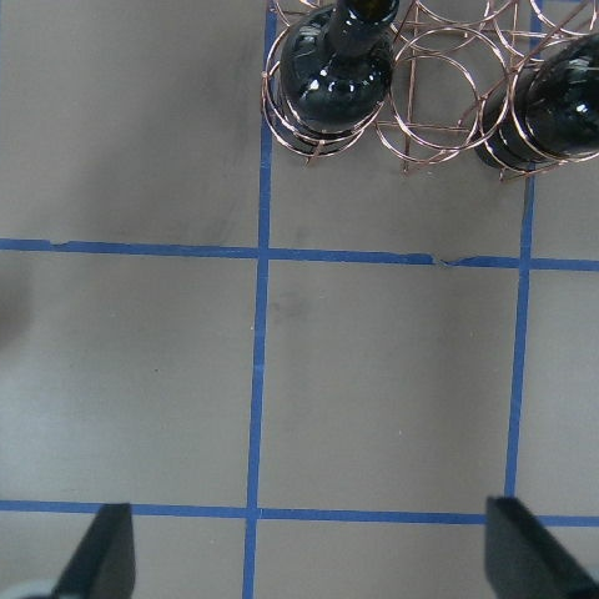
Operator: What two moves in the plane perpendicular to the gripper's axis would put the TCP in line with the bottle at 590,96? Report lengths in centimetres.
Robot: 18.3 right / 16.2 up
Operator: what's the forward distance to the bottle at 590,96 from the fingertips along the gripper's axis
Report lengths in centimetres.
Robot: 19.6
